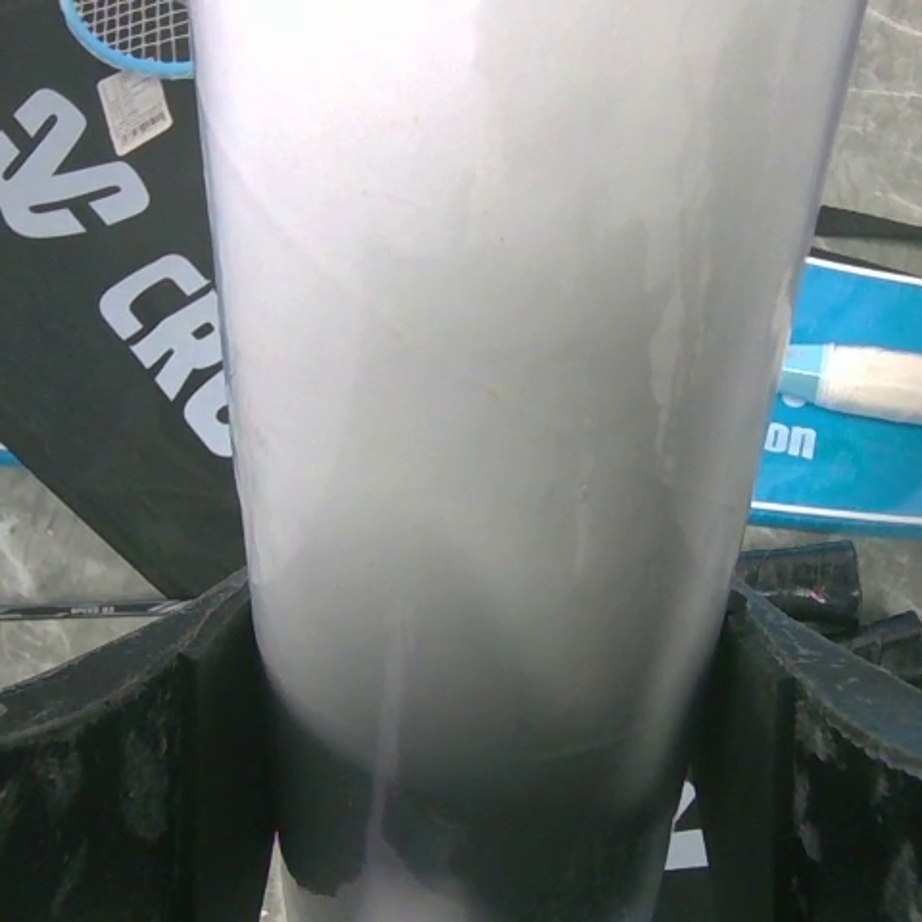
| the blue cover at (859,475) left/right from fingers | right 13.0 cm |
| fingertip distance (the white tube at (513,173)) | 9.5 cm |
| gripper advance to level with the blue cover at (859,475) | 11.7 cm |
